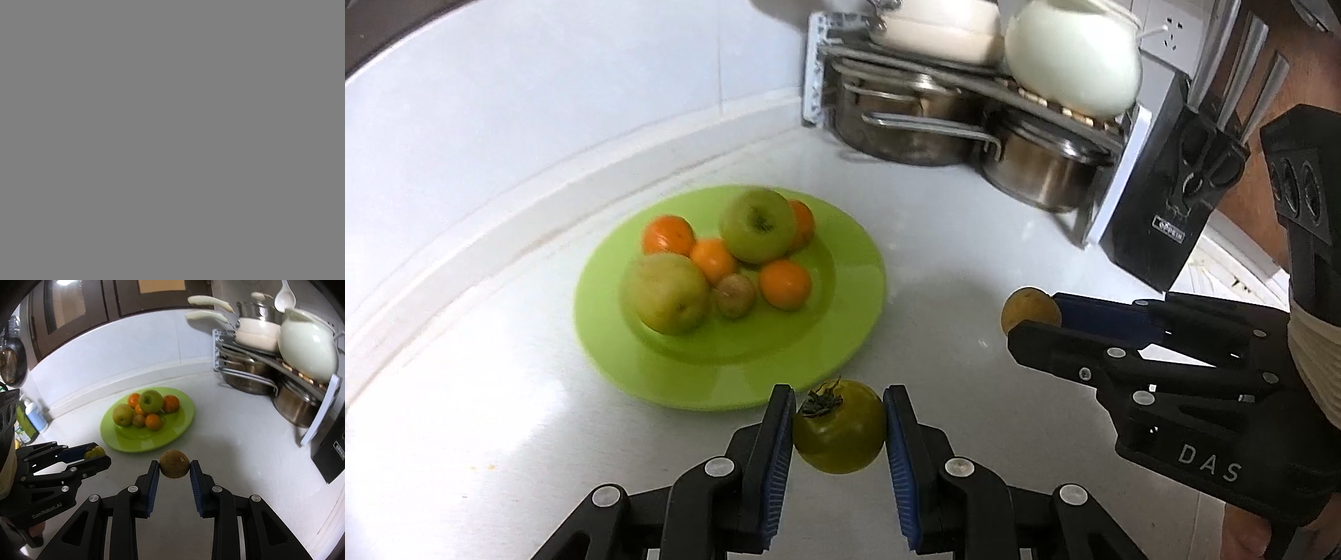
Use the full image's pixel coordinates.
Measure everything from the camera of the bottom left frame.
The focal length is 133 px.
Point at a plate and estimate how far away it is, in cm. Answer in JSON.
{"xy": [181, 429], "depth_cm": 24.1}
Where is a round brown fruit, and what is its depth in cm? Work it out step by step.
Pixel: (175, 467)
Edges: (159, 464), (190, 464)
Span in the image = 190 − 159 = 31 px
Real span ≈ 2.7 cm
Distance = focal length × real span ÷ span in the image = 133 × 2.7 ÷ 31 = 11.6 cm
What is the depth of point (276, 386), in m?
0.245
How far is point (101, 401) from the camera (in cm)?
40.3
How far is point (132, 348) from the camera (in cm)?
35.5
